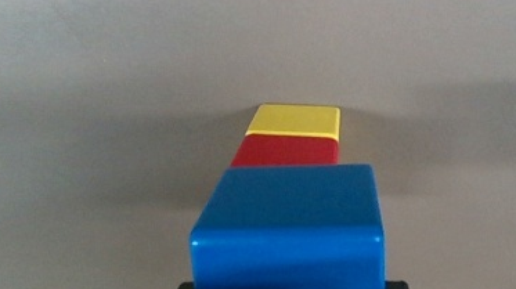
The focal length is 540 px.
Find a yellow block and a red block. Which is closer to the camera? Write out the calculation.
Yellow block: at (274, 119), depth: about 30.1 cm
Red block: at (262, 150), depth: about 26.3 cm
Comparison: 26.3 < 30.1
Closer to the camera: red block
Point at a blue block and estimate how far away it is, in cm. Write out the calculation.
Pixel: (287, 239)
Opposite edges: (194, 280), (383, 275)
Apparent span = sqrt((383 - 194)^2 + (280 - 275)^2) = 189 px
True span: about 4.9 cm
Distance from the camera = focal length * true span / apparent span = 540 * 4.9 / 189 = 14.0 cm
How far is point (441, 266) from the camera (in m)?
0.358
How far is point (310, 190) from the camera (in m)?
0.160
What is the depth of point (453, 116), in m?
0.325
